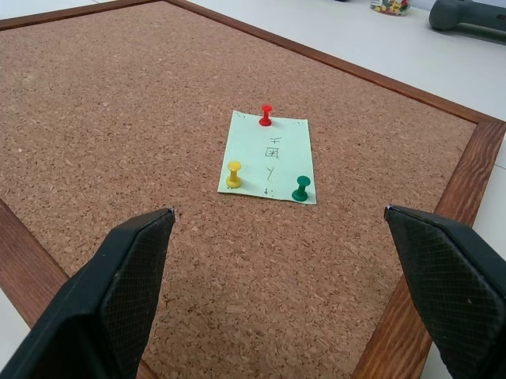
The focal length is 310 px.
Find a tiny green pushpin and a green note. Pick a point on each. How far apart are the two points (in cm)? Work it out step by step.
Tiny green pushpin: pixel (299, 195), depth ≈ 15.6 cm
Green note: pixel (273, 154), depth ≈ 18.0 cm
Difference across the image ≈ 2.6 cm
Depth difference = 18.0 − 15.6 = 2.4 cm
Total distance = √(difference across the image² + depth difference²) = √(2.6² + 2.4²) = 3.5 cm
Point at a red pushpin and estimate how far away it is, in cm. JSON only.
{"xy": [264, 121], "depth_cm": 20.0}
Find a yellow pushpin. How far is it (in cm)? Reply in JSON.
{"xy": [234, 166], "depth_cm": 15.1}
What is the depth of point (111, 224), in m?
0.14
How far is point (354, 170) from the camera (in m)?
0.18
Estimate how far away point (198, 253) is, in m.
0.13
